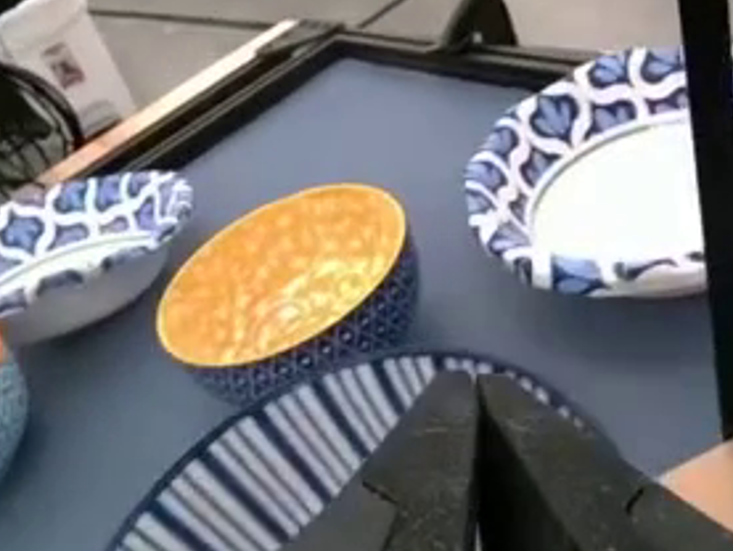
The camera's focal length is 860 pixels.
i need the depth for point (509, 292)
Answer: Roughly 397 mm.
i need the depth for point (686, 340)
Answer: Roughly 335 mm.
i need the depth for point (329, 451)
Answer: Roughly 193 mm.
